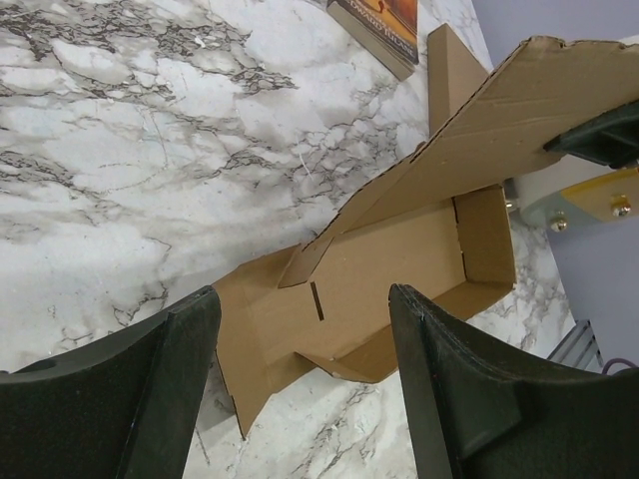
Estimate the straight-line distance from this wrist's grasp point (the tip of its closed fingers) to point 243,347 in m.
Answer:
0.104

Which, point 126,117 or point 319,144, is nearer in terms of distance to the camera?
point 126,117

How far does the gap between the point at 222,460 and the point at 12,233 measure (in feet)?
0.537

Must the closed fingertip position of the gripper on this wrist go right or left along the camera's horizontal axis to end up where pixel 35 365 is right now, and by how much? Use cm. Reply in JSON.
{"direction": "left", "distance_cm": 5.0}

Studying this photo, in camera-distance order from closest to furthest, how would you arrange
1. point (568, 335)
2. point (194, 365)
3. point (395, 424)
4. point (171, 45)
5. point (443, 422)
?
point (443, 422), point (194, 365), point (171, 45), point (395, 424), point (568, 335)

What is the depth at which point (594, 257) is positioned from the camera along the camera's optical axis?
717 millimetres

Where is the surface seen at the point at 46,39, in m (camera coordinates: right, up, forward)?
(-0.154, 0.114, 0.215)

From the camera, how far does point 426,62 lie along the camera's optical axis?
21.37 inches

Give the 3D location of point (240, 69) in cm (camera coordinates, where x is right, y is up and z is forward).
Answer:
(-6.5, 13.8, 30.7)

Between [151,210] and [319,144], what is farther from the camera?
[319,144]

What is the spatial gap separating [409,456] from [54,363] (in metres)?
0.326

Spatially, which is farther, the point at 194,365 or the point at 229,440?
the point at 229,440

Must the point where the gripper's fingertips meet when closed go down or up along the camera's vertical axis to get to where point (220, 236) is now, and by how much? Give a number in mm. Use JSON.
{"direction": "up", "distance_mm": 24}

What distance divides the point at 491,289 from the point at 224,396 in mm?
269

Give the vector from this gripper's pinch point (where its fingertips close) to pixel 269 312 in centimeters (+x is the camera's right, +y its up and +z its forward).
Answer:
(-2.9, -2.7, 11.2)

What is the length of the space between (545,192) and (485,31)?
0.460 meters

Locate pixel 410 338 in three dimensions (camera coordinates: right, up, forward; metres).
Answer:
(0.026, -0.028, 0.116)

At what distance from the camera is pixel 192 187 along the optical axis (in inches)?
10.01

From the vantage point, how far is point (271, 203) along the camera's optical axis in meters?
0.296

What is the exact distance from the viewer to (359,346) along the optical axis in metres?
0.311

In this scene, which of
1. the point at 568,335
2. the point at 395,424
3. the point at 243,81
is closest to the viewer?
the point at 243,81

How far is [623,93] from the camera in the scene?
22.6 centimetres

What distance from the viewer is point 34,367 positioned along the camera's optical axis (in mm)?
74

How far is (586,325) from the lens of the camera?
73.1cm

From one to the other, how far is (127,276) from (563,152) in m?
0.305

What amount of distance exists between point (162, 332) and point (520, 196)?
1.901 feet

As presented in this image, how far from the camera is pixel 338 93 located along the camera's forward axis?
1.270 ft
